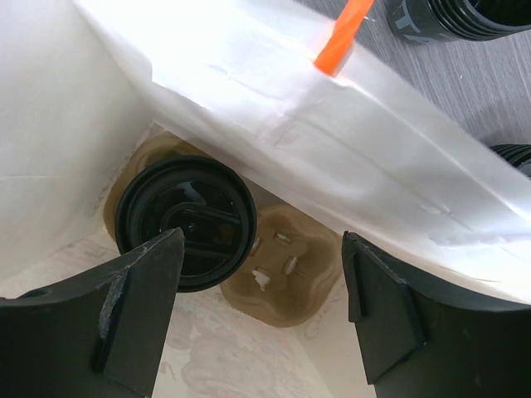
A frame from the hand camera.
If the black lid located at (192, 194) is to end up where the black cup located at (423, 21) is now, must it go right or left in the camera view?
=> Right
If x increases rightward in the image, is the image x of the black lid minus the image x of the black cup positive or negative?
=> Negative
